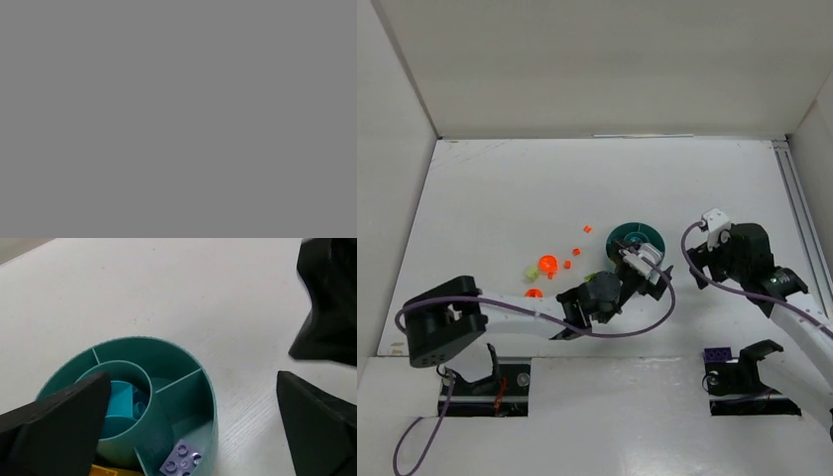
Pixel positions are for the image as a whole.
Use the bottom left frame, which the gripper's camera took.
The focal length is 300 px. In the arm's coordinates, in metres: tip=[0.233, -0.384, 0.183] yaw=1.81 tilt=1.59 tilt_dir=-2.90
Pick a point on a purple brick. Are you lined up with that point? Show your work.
Purple brick: at (182, 461)
Going straight down, the gripper lands at: (206, 450)
Gap right in the picture: about -0.023 m
Gap up in the picture: about 0.000 m
Picture right, in the arm's axes = (cos(yaw), sin(yaw)) = (cos(1.81), sin(1.81)) = (-0.237, 0.972)
Picture up, in the arm's axes = (-sin(yaw), cos(yaw)) = (-0.972, -0.237)
Move = gap right * picture right + gap up * picture up = -0.023 * (-0.237, 0.972) + 0.000 * (-0.972, -0.237) = (0.005, -0.022) m
Target = tip + move = (0.233, -0.384) + (0.005, -0.022) = (0.238, -0.406) m
Length of the move = sqrt(0.005^2 + (-0.022)^2) = 0.023 m
Lined up (within 0.02 m)? 0.023 >= 0.02, so no
